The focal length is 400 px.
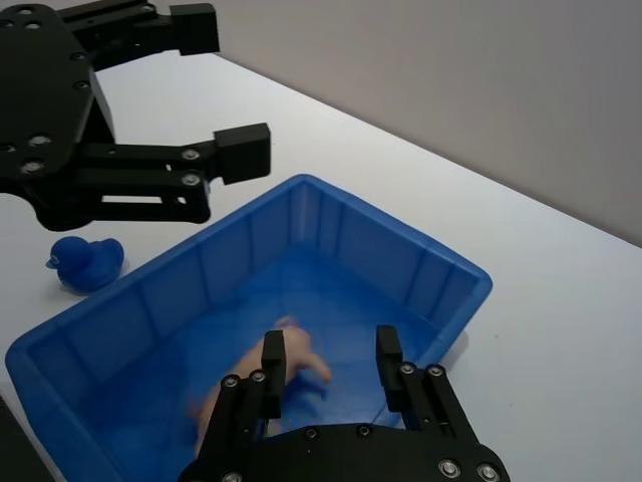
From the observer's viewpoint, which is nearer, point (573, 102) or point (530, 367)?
point (530, 367)

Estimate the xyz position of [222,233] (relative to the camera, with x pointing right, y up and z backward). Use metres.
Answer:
(-0.070, 0.006, -0.287)

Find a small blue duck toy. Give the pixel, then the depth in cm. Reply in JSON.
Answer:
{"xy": [88, 262], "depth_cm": 30.5}

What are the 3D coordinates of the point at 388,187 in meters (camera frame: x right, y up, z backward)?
(0.081, 0.063, -0.459)

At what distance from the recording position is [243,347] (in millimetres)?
294

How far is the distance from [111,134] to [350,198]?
0.676ft

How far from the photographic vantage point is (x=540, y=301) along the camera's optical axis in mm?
354

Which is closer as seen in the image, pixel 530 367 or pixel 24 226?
pixel 530 367

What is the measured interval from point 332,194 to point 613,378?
263 mm

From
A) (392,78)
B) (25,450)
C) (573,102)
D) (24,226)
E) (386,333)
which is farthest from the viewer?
(392,78)

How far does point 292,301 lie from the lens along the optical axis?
328mm

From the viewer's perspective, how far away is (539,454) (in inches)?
10.27

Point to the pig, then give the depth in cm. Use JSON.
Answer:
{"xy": [298, 350], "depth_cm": 27.4}

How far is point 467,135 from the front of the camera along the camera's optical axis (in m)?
0.488

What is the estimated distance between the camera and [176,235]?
382 millimetres

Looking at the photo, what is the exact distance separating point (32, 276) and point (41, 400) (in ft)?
0.593

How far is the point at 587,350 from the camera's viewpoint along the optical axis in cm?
32.1

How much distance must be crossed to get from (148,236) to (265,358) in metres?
0.264

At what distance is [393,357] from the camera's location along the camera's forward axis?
16.0 cm
